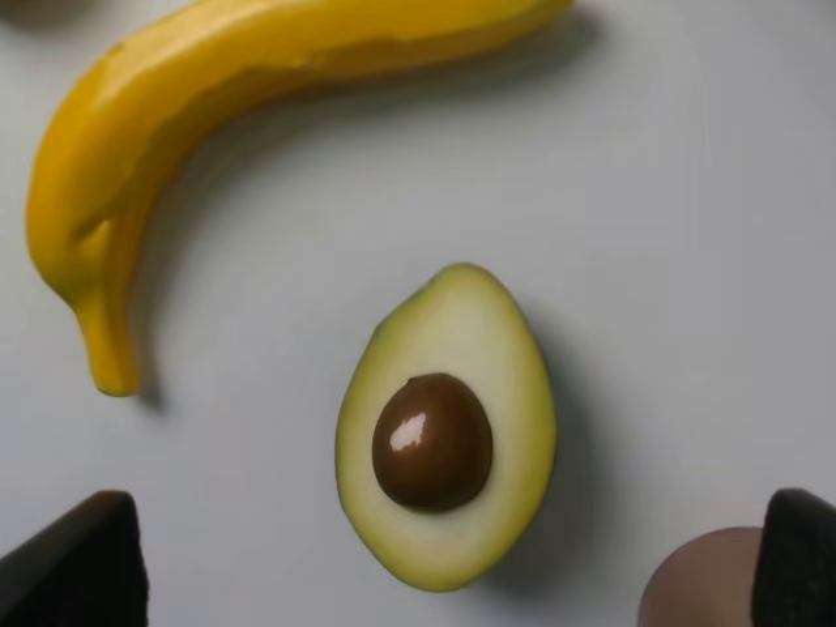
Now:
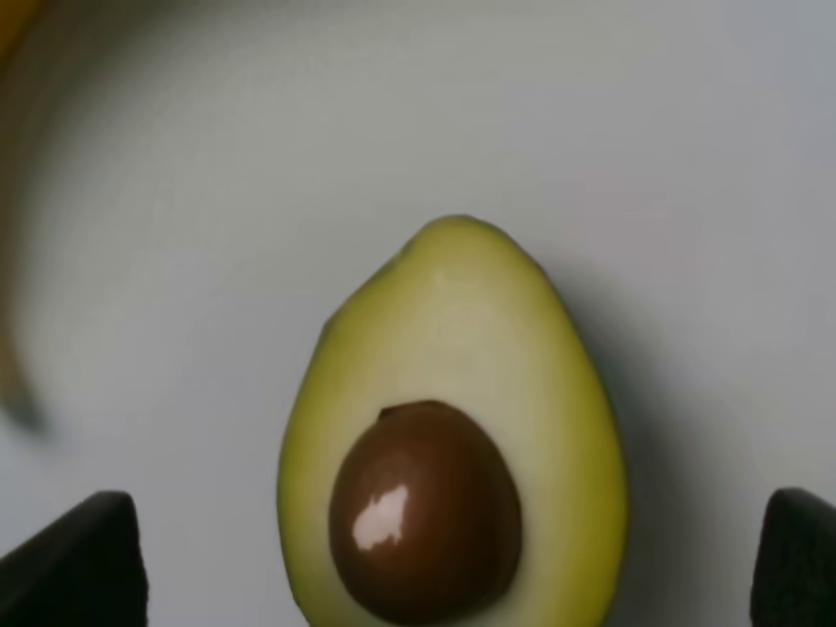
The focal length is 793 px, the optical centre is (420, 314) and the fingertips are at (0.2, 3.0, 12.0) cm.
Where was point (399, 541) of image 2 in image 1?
[419, 444]
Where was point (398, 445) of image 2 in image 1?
[420, 393]
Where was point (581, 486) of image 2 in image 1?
[532, 424]
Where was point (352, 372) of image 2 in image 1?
[390, 353]
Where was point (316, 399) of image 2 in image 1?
[366, 370]
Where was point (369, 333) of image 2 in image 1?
[402, 329]
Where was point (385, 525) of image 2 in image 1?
[411, 435]
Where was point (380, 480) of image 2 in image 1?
[409, 410]
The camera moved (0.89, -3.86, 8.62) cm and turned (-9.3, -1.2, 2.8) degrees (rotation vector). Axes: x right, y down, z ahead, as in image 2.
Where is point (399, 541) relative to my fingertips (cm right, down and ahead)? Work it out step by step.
Same point in image 1: (419, 444)
Lens distortion: small
With the camera's turn undone = (419, 444) rotated by (9.3, 1.2, -2.8) degrees = (439, 314)
Disparity in y = 314 - 541 = -227 px
Pixels from centre = 314 - 314 = 0 px
Depth = (focal length · move down - pixels from centre · move ahead) / disparity = (793 · (-3.86) - 0 · 8.62) / (-227) = (-3060.98 - 0) / (-227) = -3060.98 / (-227) = 13.5 cm
Right of the camera = (x - centre x) · depth / focal length = (399 - 420) · 13.5 / 793 = -0.4 cm
Down from the camera = (y - centre y) · depth / focal length = (541 - 314) · 13.5 / 793 = 3.9 cm
Offset = (right, down, depth) - fingertips = (-0.4, 3.9, 13.5) - (0.2, 3.0, 12.0) = (-0.6, 0.9, 1.5) cm
Between the fingers? maybe
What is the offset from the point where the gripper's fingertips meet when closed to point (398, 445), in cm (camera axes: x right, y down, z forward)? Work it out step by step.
Same point in image 1: (420, 393)
Lens distortion: small
With the camera's turn undone = (420, 393) rotated by (9.3, 1.2, -2.8) degrees = (437, 264)
Disparity in y = 264 - 445 = -181 px
Pixels from centre = 264 - 314 = -50 px
Depth = (focal length · move down - pixels from centre · move ahead) / disparity = (793 · (-3.86) - (-50) · 8.62) / (-181) = (-3060.98 - (-431)) / (-181) = -2629.98 / (-181) = 14.5 cm
Right of the camera = (x - centre x) · depth / focal length = (398 - 420) · 14.5 / 793 = -0.4 cm
Down from the camera = (y - centre y) · depth / focal length = (445 - 314) · 14.5 / 793 = 2.4 cm
Offset = (right, down, depth) - fingertips = (-0.4, 2.4, 14.5) - (0.2, 3.0, 12.0) = (-0.6, -0.6, 2.5) cm
Between the fingers? no
